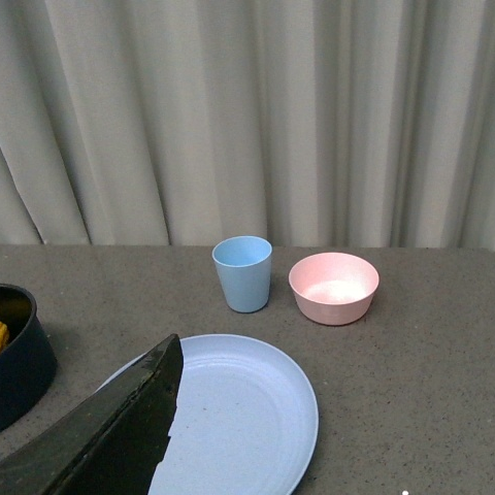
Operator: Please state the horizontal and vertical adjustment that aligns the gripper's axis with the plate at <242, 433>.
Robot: 7.1 centimetres to the left and 27.1 centimetres down to line up with the plate at <242, 433>.
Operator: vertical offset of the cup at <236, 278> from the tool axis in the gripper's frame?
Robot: The up/down move of the end effector in its own frame that lines it up with the cup at <236, 278> is 21.8 centimetres down.
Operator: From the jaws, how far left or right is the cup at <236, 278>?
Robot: Something like 10.0 centimetres to the left.
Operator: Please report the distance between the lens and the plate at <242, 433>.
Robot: It's 38.6 centimetres away.
